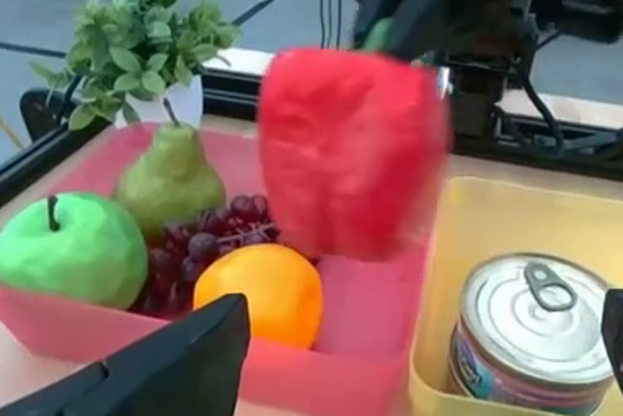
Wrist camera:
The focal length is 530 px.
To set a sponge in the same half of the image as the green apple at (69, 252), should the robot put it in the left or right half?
Left
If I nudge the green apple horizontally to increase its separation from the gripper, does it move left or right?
Left
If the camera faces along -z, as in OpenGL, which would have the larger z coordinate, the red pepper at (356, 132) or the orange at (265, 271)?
The red pepper
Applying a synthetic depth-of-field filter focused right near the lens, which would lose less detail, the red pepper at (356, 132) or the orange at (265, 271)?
The red pepper
